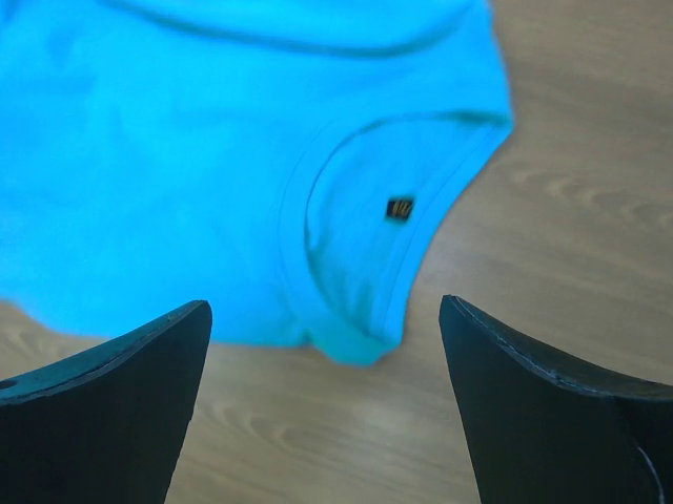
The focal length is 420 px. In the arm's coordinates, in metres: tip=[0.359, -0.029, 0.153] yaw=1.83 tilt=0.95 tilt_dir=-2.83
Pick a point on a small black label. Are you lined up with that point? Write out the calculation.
Small black label: pixel (401, 207)
Going straight down, the gripper lands at: (346, 297)
Offset right in the image ≈ 0.037 m
Offset up in the image ≈ 0.059 m
Image right, in the arm's axes = (cos(yaw), sin(yaw)) = (cos(1.83), sin(1.83)) = (-0.256, 0.967)
Image up, in the arm's axes = (-sin(yaw), cos(yaw)) = (-0.967, -0.256)
Move = offset right × image right + offset up × image up = 0.037 × (-0.256, 0.967) + 0.059 × (-0.967, -0.256) = (-0.067, 0.021) m
Target = tip + move = (0.359, -0.029) + (-0.067, 0.021) = (0.292, -0.008) m
Distance to move = √((-0.067)² + 0.021²) = 0.070 m
Lined up (within 0.02 m)? 0.070 ≥ 0.02, so no
